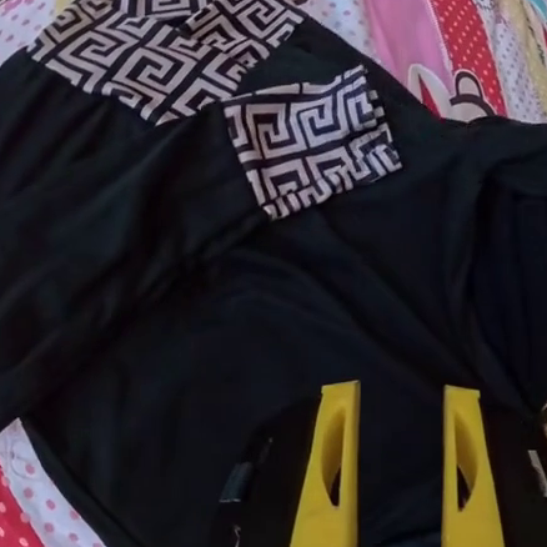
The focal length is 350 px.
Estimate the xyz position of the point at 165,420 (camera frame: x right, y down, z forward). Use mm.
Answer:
(-79, 92, 231)

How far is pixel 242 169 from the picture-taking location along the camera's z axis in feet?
0.83

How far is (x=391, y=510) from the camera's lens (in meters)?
0.26

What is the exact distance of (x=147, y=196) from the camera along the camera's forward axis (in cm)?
23.2

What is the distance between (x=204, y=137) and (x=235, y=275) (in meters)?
0.10

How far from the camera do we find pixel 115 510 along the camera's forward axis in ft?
0.67

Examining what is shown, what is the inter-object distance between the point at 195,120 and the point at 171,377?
17.3 cm

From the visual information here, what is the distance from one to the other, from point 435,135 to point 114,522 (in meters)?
0.38

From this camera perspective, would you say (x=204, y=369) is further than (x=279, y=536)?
Yes

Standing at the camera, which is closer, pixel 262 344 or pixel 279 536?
pixel 279 536

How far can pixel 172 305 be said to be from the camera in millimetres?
248

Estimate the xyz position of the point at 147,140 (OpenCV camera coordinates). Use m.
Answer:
(-0.089, -0.093, 0.242)

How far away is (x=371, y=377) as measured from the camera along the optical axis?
10.78 inches

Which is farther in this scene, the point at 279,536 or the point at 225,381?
the point at 225,381

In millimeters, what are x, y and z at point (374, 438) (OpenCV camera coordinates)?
(80, 137, 265)

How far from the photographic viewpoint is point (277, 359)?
26.1cm

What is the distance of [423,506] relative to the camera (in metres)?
0.25

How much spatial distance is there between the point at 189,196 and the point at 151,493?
0.20 m

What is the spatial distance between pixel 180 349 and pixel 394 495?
0.730 feet

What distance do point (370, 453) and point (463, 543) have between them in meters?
0.24

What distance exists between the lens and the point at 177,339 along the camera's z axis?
0.24 meters
